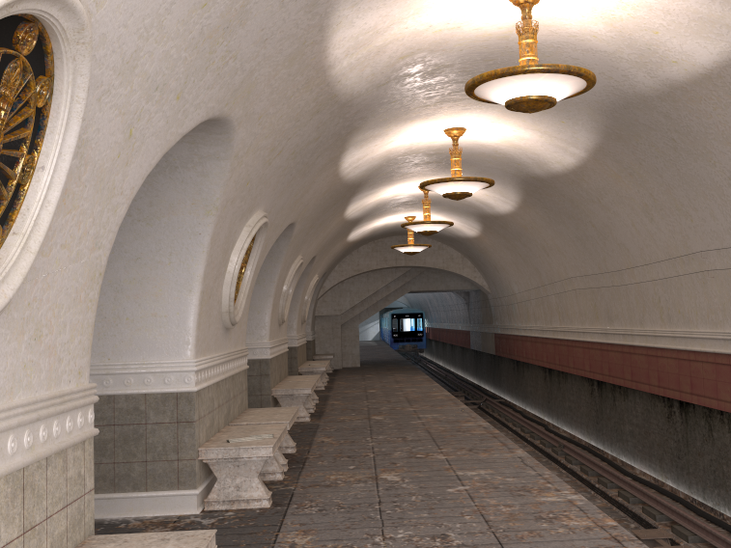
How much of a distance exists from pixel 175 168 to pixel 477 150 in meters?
7.04

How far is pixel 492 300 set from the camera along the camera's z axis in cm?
2600

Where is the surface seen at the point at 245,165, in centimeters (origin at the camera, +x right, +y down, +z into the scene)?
(-96, -87, 692)

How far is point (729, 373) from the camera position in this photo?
9.68 meters

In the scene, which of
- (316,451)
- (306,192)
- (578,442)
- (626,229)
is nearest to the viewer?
(316,451)

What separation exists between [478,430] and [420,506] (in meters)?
4.48

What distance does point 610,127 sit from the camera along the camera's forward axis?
957cm

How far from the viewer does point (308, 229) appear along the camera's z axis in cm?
1355

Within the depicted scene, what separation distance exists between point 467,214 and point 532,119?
28.5 ft

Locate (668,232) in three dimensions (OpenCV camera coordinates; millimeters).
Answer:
(3811, -527, 10580)

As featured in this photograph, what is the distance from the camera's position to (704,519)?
10137 millimetres

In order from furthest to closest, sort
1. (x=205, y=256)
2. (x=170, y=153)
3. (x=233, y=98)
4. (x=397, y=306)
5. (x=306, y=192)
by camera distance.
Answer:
(x=397, y=306) > (x=306, y=192) > (x=205, y=256) > (x=170, y=153) > (x=233, y=98)

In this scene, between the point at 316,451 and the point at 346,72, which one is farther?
the point at 316,451

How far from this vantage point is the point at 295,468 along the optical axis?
29.3 ft

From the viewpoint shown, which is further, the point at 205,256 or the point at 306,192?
the point at 306,192

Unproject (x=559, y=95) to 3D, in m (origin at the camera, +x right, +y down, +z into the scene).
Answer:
(1.48, -1.35, 6.42)

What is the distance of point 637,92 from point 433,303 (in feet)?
121

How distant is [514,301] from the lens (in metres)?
22.5

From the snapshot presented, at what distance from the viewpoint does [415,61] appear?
7884 mm

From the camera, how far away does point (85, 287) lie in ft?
13.5

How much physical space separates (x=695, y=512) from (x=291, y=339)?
10.4 meters

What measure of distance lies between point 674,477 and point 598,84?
6.10m

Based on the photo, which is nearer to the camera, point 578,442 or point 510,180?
point 510,180
